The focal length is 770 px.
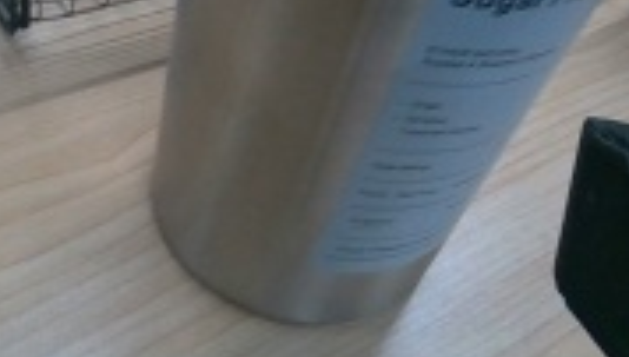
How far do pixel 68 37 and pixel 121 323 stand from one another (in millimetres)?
115

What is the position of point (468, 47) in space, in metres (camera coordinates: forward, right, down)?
(0.139, 0.026, -0.023)

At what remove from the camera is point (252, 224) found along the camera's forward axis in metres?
0.182

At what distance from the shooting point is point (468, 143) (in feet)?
0.531

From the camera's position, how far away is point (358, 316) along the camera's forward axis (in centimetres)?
21.1

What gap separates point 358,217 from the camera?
174 millimetres

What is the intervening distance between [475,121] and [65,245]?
0.117 meters

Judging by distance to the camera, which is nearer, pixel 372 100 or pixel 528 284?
pixel 372 100

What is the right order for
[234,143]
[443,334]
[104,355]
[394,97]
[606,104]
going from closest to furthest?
[394,97]
[234,143]
[104,355]
[443,334]
[606,104]

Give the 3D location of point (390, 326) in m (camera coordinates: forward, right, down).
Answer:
(0.217, 0.020, 0.041)

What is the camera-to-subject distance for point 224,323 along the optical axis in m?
0.205

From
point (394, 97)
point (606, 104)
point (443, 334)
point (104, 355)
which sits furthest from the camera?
point (606, 104)

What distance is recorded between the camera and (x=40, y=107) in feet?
0.780

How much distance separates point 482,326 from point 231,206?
0.087 metres

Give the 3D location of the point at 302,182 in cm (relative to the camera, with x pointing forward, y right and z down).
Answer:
(16.7, -0.3, 0.1)

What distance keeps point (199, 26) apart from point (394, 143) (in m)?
0.047

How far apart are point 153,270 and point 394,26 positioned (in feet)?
0.352

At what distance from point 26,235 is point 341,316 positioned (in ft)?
0.293

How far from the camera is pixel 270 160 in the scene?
0.545 ft

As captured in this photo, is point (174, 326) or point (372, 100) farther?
point (174, 326)

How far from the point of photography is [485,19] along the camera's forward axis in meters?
0.134

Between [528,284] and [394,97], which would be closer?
[394,97]

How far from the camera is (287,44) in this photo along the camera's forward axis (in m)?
0.144
